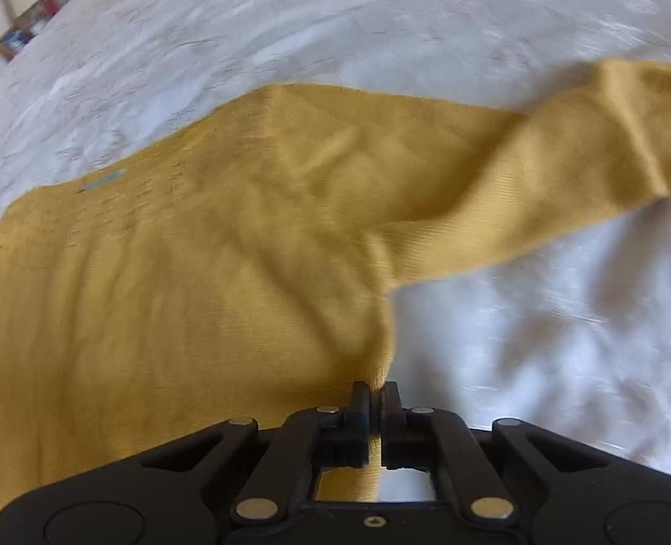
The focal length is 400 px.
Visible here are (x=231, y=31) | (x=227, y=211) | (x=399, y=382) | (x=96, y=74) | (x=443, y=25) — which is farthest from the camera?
(x=96, y=74)

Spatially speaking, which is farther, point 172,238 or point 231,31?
point 231,31

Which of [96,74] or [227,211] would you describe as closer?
[227,211]

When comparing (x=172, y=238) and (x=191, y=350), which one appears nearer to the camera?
(x=191, y=350)

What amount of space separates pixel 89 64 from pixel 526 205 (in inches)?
24.11

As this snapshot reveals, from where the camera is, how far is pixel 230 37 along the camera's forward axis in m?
0.333

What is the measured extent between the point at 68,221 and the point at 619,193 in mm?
369

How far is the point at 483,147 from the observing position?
0.636 feet

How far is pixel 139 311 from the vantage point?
198 millimetres

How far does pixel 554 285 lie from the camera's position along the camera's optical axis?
0.156 metres

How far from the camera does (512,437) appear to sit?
75 millimetres

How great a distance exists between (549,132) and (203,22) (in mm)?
404

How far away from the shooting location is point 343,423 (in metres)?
0.100

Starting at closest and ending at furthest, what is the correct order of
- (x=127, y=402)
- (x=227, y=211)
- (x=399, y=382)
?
(x=399, y=382), (x=127, y=402), (x=227, y=211)

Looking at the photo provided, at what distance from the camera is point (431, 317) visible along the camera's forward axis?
16.0 cm

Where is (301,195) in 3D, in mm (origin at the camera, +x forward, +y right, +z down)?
(200, -17, -39)

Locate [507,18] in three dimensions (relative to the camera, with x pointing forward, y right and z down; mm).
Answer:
(259, 135, -215)

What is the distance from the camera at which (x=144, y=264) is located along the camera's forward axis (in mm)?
213

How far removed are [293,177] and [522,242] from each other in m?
0.121

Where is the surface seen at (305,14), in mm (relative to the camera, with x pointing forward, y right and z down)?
(321, -35, -246)

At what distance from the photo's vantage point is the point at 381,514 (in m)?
0.053

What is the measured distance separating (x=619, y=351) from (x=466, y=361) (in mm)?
69

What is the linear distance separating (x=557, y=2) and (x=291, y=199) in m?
0.317
